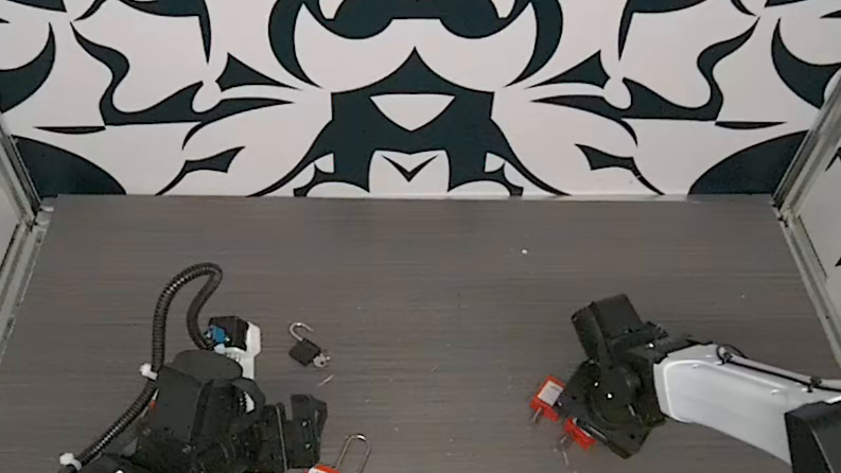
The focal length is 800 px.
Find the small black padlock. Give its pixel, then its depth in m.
(304, 350), 1.066 m
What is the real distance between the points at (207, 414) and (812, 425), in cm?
43.1
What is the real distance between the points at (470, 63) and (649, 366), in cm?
56.2
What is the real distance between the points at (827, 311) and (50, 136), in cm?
117.8
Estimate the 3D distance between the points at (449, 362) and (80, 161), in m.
0.644
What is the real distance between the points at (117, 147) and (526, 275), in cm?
64.3
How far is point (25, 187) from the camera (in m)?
1.250
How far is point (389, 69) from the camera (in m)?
1.114
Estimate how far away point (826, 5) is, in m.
1.038
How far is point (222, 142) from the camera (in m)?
1.200
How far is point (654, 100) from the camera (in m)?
1.167
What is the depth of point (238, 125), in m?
1.189
